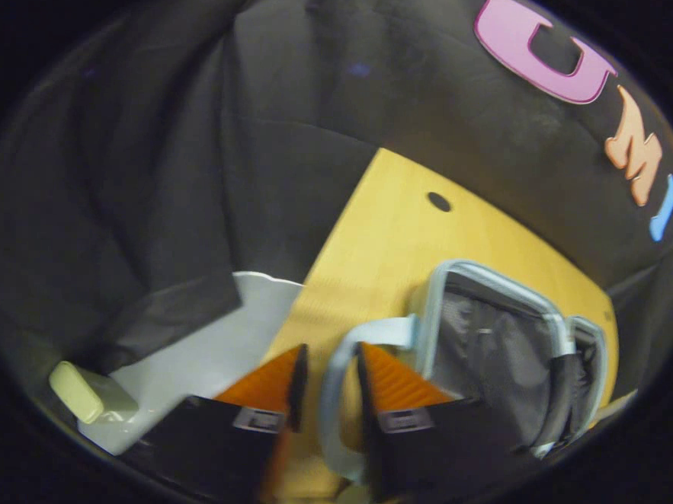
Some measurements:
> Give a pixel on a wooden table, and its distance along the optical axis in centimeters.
395,230, 32.4 centimetres
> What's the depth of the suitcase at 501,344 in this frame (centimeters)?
It's 19.3 centimetres away.
